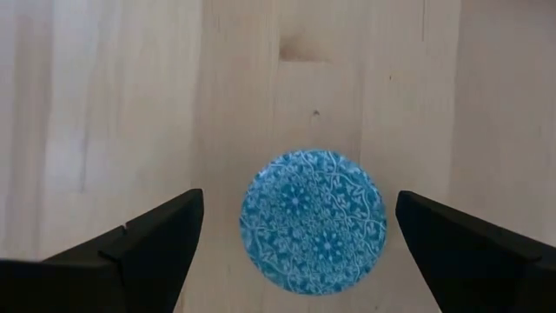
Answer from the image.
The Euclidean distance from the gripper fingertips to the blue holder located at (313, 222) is 1.3cm.
